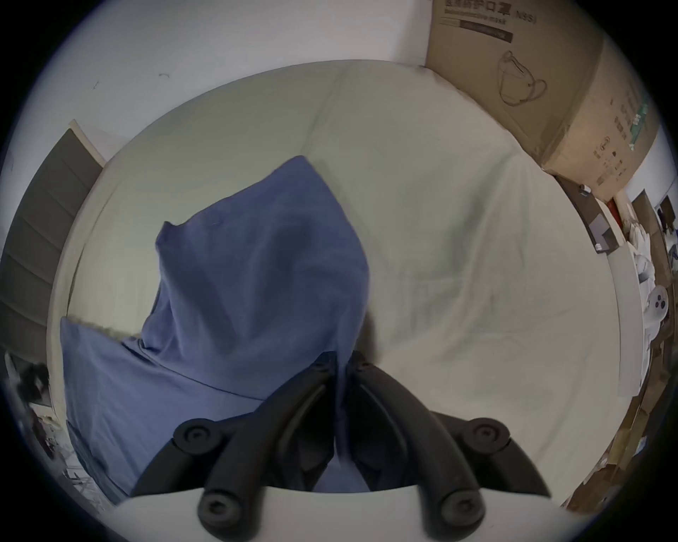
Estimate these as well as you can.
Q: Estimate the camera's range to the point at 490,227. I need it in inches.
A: 6 inches
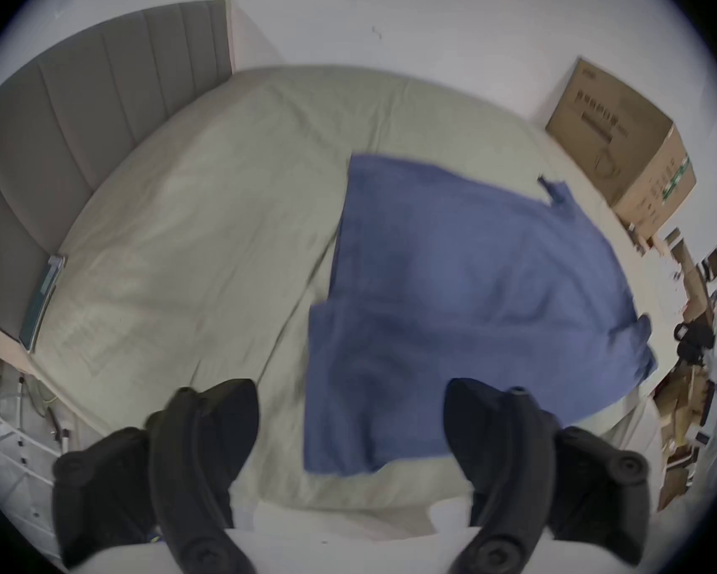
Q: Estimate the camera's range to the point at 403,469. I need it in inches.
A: 6 inches
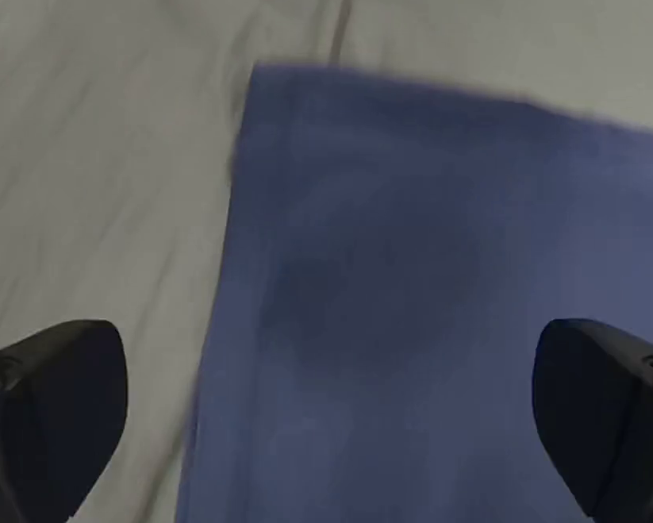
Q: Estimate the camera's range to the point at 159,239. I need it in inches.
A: 7 inches
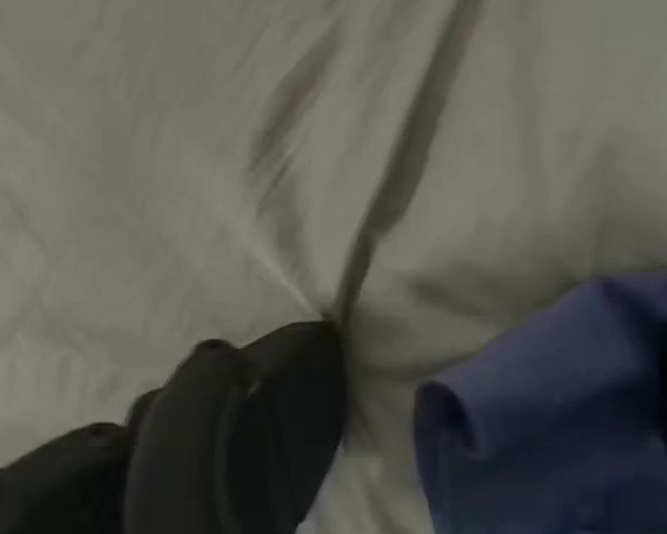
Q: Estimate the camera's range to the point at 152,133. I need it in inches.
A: 5 inches
